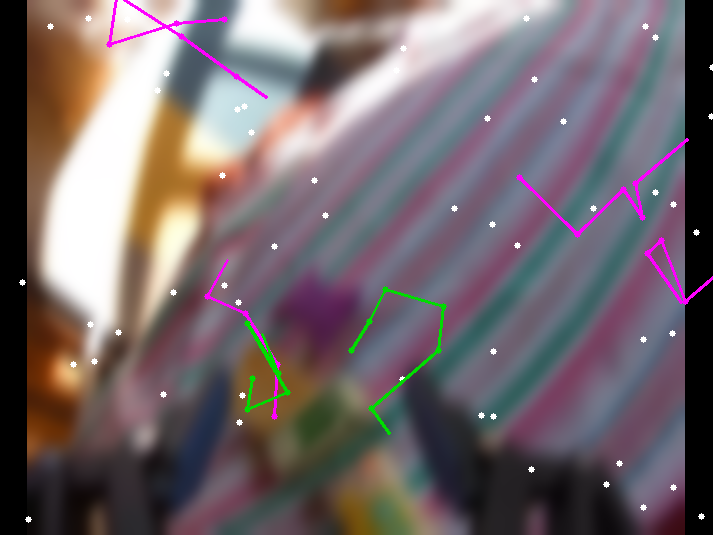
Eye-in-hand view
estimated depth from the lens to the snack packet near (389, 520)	0.140 m
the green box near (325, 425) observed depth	0.189 m
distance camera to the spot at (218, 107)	0.766 m
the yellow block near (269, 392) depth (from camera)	0.231 m
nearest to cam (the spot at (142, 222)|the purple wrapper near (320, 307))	The purple wrapper near (320, 307)
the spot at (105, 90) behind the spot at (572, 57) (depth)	0.483 m
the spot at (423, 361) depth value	0.210 m
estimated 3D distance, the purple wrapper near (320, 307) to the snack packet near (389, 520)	0.154 m
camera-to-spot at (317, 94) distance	0.705 m
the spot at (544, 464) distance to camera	0.069 m
